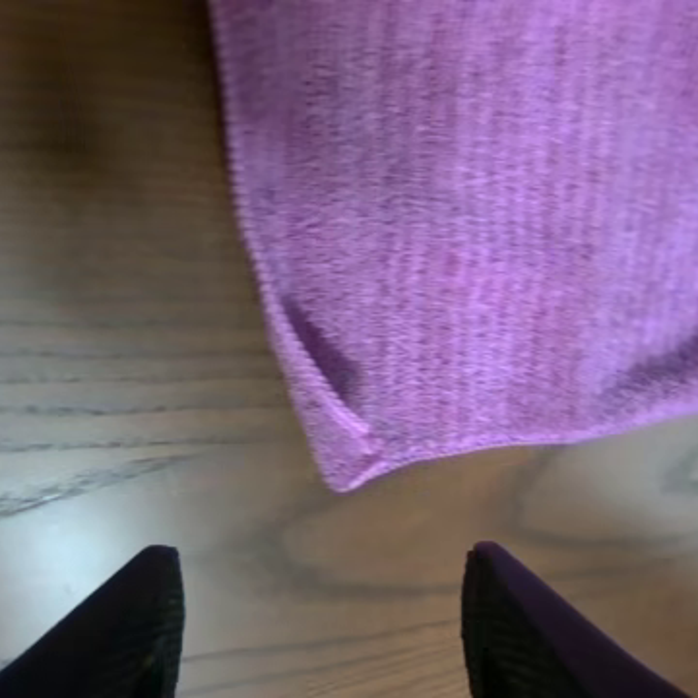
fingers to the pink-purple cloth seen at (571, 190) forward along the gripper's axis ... 138 mm
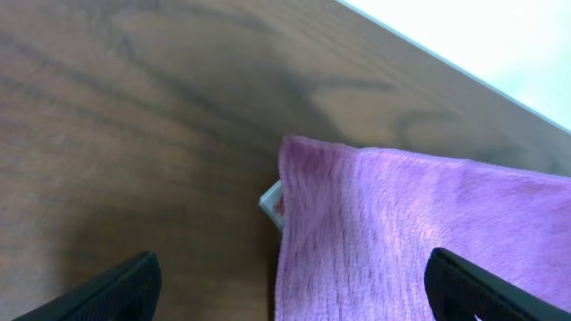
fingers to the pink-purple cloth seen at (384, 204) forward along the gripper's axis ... 84 mm
